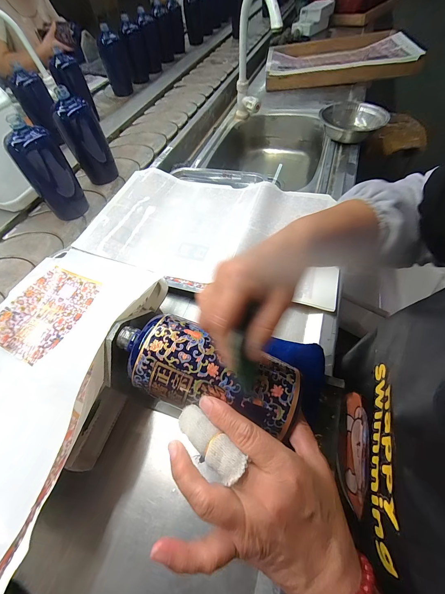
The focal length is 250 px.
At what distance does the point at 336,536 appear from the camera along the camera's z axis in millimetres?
182

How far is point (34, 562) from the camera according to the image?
0.28m

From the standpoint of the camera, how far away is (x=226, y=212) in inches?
21.62

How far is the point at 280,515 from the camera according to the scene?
0.563ft

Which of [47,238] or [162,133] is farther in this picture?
[162,133]

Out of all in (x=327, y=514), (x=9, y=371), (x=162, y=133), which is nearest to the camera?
(x=327, y=514)

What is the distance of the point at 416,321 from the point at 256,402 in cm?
15.6

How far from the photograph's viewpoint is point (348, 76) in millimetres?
829

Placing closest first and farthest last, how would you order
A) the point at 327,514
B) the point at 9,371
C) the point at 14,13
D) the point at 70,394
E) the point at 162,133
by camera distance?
the point at 327,514 < the point at 70,394 < the point at 9,371 < the point at 162,133 < the point at 14,13

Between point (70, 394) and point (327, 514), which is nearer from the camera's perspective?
point (327, 514)

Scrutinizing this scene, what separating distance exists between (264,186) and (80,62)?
149.9 centimetres

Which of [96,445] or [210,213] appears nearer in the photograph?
[96,445]

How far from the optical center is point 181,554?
0.16m

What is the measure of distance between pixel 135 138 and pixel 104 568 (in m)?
0.92

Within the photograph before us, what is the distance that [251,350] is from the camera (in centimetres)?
20.7

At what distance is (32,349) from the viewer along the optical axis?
368mm

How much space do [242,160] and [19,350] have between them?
2.756ft

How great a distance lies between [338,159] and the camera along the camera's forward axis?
2.033 ft

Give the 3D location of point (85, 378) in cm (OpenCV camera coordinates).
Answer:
(-17.1, 10.0, 31.8)

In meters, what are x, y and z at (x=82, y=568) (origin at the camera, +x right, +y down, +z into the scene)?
(-0.149, 0.285, 0.278)

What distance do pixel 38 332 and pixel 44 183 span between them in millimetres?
320

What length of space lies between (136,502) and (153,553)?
16.8 centimetres

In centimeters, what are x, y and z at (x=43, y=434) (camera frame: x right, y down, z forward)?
(-19.4, 14.8, 28.0)
